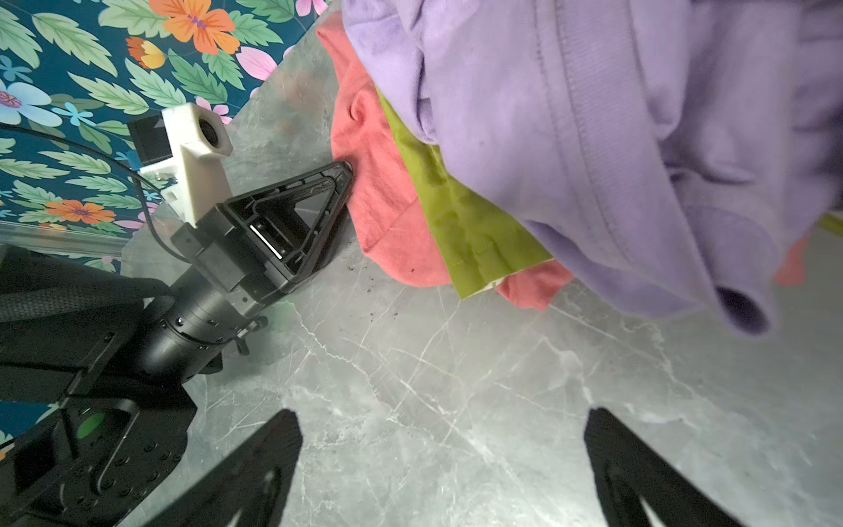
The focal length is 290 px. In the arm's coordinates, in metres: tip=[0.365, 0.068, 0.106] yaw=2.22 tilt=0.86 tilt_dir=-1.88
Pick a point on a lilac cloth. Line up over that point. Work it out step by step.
Lilac cloth: pixel (593, 136)
Going straight down, the gripper lands at: (526, 377)
Error right in the image ≈ 0.051 m
Error up in the image ≈ 0.079 m
Image right, in the arm's axes = (cos(yaw), sin(yaw)) = (cos(2.22), sin(2.22)) = (-0.605, 0.797)
Image up, in the arm's axes = (-sin(yaw), cos(yaw)) = (-0.797, -0.605)
Move = error right × image right + error up × image up = 0.051 × (-0.605, 0.797) + 0.079 × (-0.797, -0.605) = (-0.094, -0.007) m
New position = tip + move = (0.365, 0.068) + (-0.094, -0.007) = (0.271, 0.061) m
Distance to move = √((-0.094)² + (-0.007)²) = 0.094 m
Lined up before the move (within 0.02 m)? 0.094 ≥ 0.02, so no
